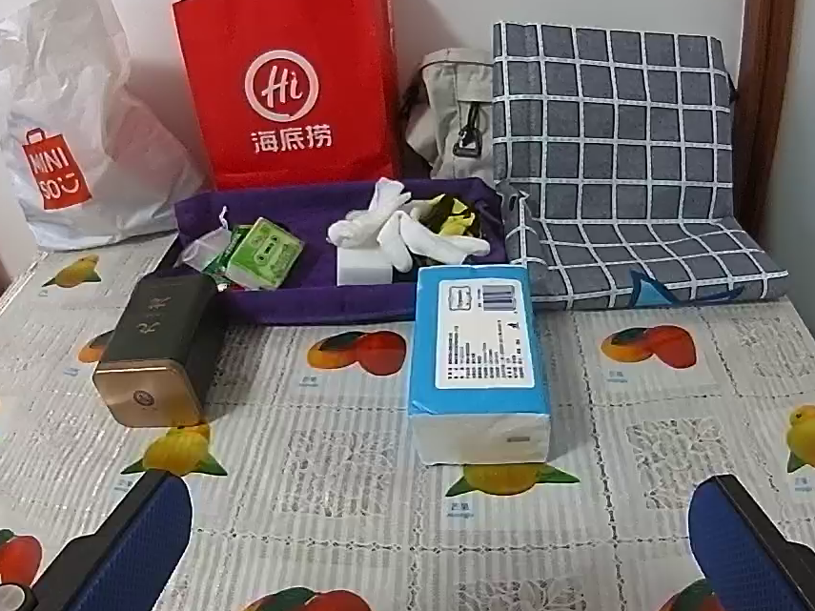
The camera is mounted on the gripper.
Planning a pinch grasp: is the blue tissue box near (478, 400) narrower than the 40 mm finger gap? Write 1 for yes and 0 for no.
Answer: 0
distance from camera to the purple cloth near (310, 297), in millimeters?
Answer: 496 mm.
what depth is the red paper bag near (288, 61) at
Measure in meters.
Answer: 0.585 m.
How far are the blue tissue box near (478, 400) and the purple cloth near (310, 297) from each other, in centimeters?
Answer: 20.1 cm.
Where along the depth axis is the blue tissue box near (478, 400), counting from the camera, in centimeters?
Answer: 36.4 cm.
